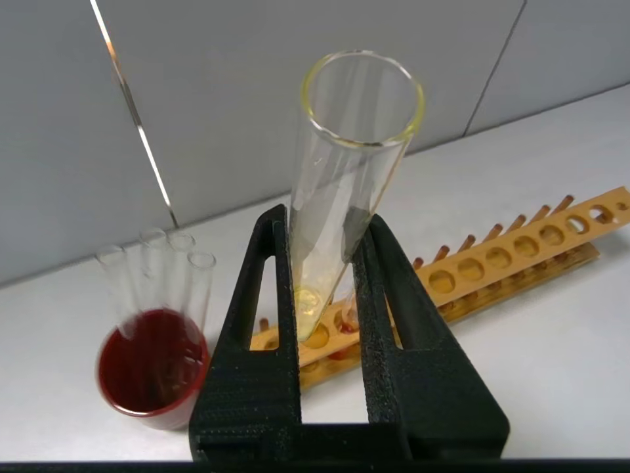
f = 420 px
From the viewpoint of this photo, the spot at pixel (426,96) is nineteen inches away.
The z-distance from the camera to the spot at pixel (157,164) is sixteen inches.
Taking depth into account, the spot at pixel (426,96) and the spot at pixel (67,143) are fifteen inches apart.
The segment joining the spot at pixel (576,107) and the spot at pixel (604,180) has a length of six inches.
In camera coordinates, the spot at pixel (67,143) has a depth of thirteen inches.
The distance from the camera to the spot at pixel (576,107) is twenty-five inches.
